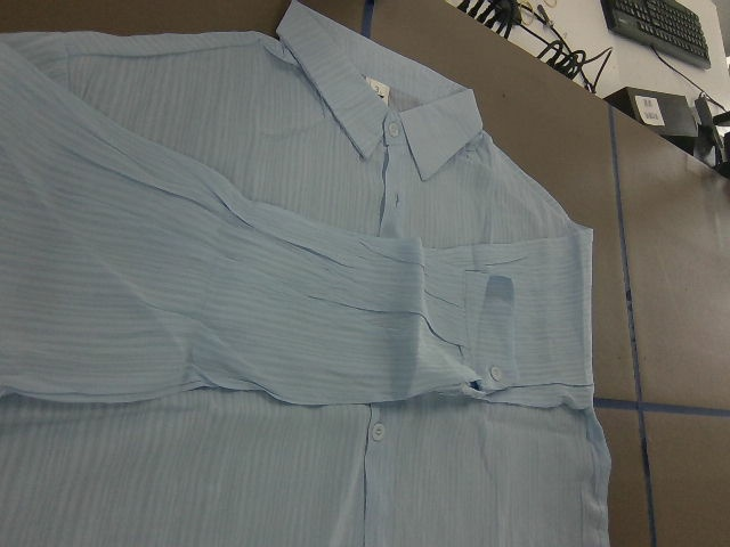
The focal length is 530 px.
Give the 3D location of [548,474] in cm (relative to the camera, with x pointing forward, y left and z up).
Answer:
(48.8, -16.8, -18.3)

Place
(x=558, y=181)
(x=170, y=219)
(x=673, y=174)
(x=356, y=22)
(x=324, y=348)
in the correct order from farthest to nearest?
(x=673, y=174) > (x=558, y=181) > (x=356, y=22) > (x=324, y=348) > (x=170, y=219)

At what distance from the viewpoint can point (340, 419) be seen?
14.81 inches

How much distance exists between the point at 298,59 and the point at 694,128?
2.845 ft

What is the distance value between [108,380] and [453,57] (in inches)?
17.42

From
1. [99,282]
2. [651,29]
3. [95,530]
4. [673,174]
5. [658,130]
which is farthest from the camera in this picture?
[651,29]

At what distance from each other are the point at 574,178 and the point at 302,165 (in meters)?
0.37

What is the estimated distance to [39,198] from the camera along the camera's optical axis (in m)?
0.30

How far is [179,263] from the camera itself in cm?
33.4

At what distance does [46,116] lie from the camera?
12.15 inches

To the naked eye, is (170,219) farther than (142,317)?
Yes

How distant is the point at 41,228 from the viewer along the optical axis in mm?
295

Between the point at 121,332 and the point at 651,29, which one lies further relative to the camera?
the point at 651,29

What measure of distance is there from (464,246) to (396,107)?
0.464 ft

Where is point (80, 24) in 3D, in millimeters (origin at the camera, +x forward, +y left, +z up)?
(332, 179, 159)

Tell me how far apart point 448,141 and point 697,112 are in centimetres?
83.2

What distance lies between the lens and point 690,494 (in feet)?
2.07

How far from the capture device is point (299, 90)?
421 mm

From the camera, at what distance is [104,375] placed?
0.966ft

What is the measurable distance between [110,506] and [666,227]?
75.0cm

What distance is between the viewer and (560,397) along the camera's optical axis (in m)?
0.51

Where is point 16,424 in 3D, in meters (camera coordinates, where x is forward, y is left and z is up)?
(0.268, 0.177, -0.075)

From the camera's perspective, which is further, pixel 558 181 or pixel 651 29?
pixel 651 29
